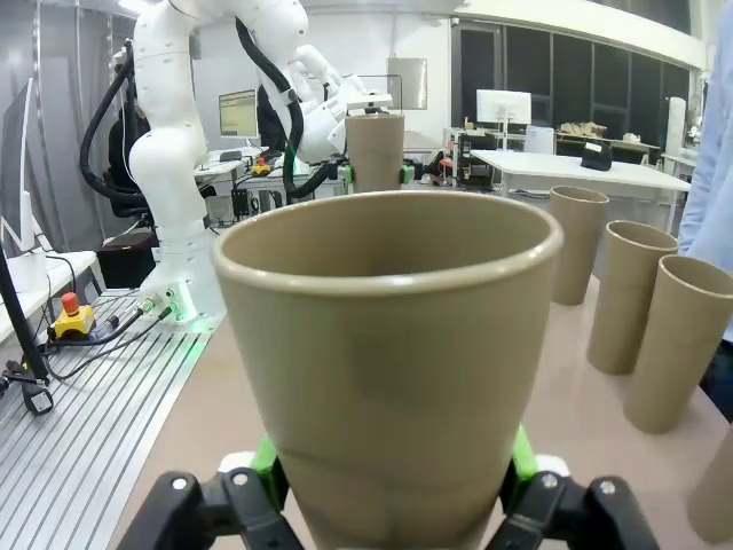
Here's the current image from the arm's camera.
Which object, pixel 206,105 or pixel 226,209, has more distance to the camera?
pixel 206,105
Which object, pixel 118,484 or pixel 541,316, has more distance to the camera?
pixel 118,484
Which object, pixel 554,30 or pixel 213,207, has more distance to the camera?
pixel 554,30
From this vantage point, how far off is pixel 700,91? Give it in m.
3.95 m
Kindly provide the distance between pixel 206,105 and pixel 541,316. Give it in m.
5.50 m
